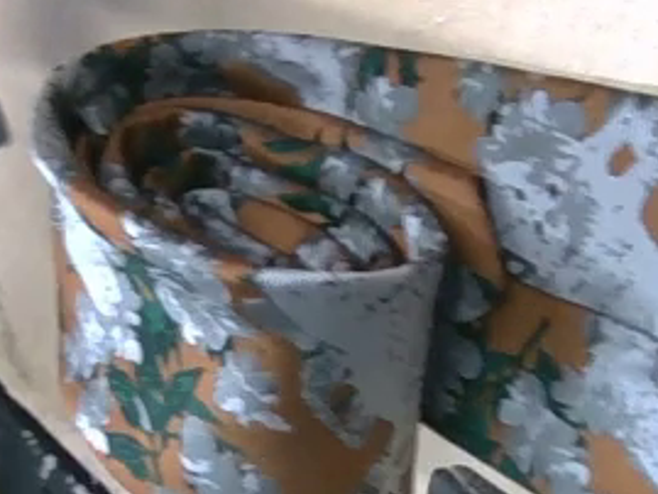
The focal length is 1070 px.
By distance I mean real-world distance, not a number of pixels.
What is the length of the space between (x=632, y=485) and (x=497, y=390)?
0.103ft

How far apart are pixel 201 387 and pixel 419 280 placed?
0.130 feet

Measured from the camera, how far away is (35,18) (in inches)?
12.31

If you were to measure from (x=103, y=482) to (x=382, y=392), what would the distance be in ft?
0.597

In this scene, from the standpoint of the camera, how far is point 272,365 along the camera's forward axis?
0.548 feet

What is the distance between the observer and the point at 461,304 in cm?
20.0

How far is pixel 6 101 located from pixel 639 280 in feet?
0.736

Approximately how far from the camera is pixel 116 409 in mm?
190

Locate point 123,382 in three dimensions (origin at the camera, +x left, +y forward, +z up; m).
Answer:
(0.037, 0.188, -0.024)

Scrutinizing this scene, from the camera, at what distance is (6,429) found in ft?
1.210

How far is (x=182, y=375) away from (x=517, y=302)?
6.3 centimetres

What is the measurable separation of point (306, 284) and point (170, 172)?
0.198 feet

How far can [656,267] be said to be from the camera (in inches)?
6.80

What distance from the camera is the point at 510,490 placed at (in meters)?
0.202

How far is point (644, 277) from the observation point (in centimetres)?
17.5

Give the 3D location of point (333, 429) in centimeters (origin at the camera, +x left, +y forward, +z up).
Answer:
(-0.1, 17.2, -3.0)

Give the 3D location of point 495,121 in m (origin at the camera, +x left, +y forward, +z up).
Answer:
(-0.029, 0.195, 0.022)

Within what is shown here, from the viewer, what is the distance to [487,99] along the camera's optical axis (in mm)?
196
